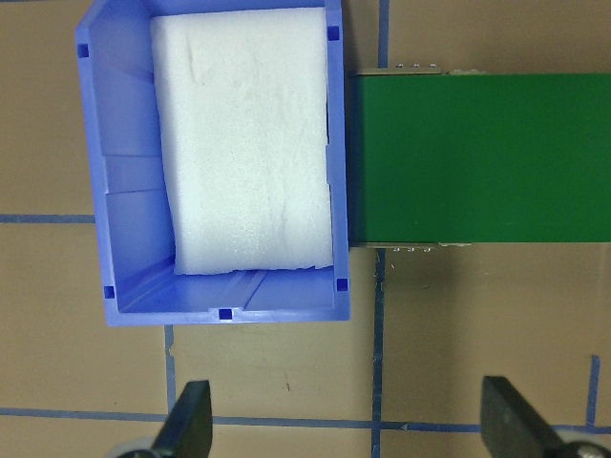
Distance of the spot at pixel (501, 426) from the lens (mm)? approx. 129 mm
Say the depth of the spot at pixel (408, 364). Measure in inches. approx. 19.6 in
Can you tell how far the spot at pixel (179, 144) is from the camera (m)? approx. 0.443 m
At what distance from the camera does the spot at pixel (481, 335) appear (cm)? approx. 48.9 cm
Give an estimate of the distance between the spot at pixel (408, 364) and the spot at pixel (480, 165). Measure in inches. approx. 9.3 in
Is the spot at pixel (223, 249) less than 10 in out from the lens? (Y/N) N
